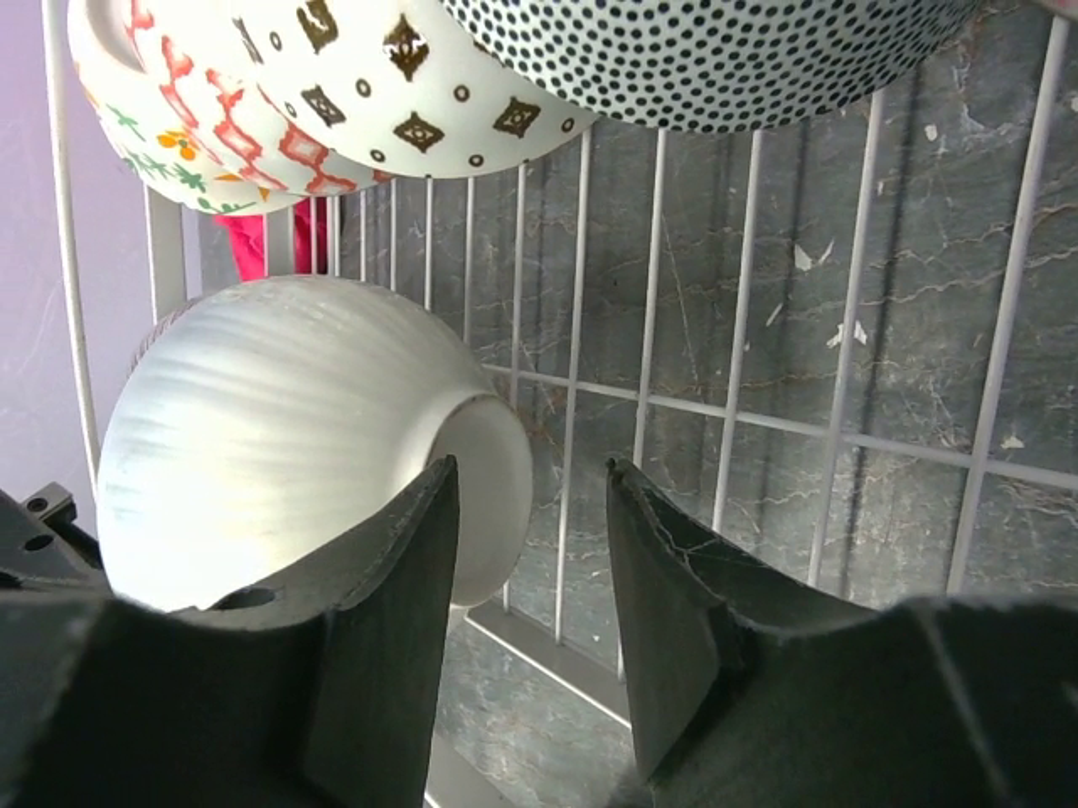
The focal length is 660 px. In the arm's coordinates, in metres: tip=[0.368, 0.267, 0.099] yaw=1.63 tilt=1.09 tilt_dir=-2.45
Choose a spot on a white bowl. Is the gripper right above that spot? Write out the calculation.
White bowl: pixel (290, 403)
Spot straight below the gripper: (734, 443)
Offset right in the image ≈ -0.031 m
Offset up in the image ≈ 0.018 m
Image right, in the arm's axes = (cos(yaw), sin(yaw)) = (cos(1.63), sin(1.63)) = (-0.059, 0.998)
Image up, in the arm's axes = (-sin(yaw), cos(yaw)) = (-0.998, -0.059)
Move = offset right × image right + offset up × image up = -0.031 × (-0.059, 0.998) + 0.018 × (-0.998, -0.059) = (-0.016, -0.032) m
New position = tip + move = (0.368, 0.267) + (-0.016, -0.032) = (0.352, 0.235) m
Length of the move = √((-0.016)² + (-0.032)²) = 0.036 m
Lined up (within 0.02 m)? 0.036 ≥ 0.02, so no
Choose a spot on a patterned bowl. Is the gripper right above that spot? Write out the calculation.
Patterned bowl: pixel (144, 130)
Spot straight below the gripper: (734, 443)
Offset right in the image ≈ -0.170 m
Offset up in the image ≈ 0.110 m
Image right, in the arm's axes = (cos(yaw), sin(yaw)) = (cos(1.63), sin(1.63)) = (-0.059, 0.998)
Image up, in the arm's axes = (-sin(yaw), cos(yaw)) = (-0.998, -0.059)
Move = offset right × image right + offset up × image up = -0.170 × (-0.059, 0.998) + 0.110 × (-0.998, -0.059) = (-0.100, -0.176) m
New position = tip + move = (0.368, 0.267) + (-0.100, -0.176) = (0.268, 0.091) m
Length of the move = √((-0.100)² + (-0.176)²) = 0.202 m
Lined up (within 0.02 m)? 0.202 ≥ 0.02, so no
